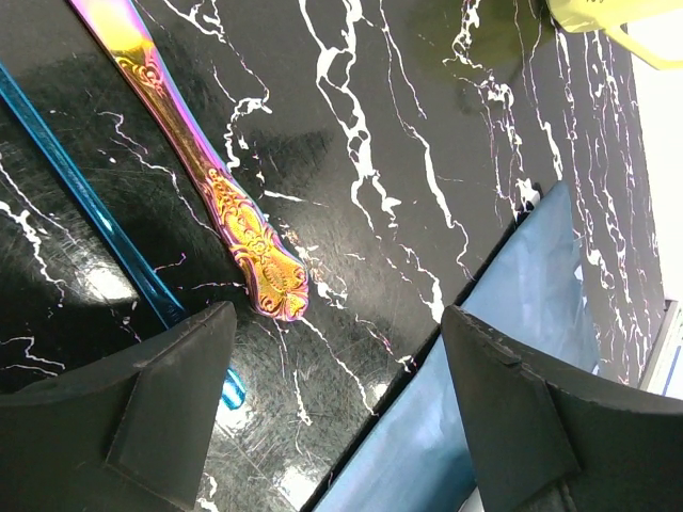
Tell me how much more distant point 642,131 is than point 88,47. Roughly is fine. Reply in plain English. Depth-wise, point 642,131 exceeds point 88,47 by 34 cm.
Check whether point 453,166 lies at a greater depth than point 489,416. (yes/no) Yes
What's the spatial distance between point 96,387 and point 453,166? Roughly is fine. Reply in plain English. The straight-line distance between point 96,387 and point 453,166 is 21 cm.
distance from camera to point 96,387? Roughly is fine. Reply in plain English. The distance between the lens and point 96,387 is 7 cm.
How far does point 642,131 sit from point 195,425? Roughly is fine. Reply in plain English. The direct distance between point 195,425 and point 642,131 works out to 55 cm.
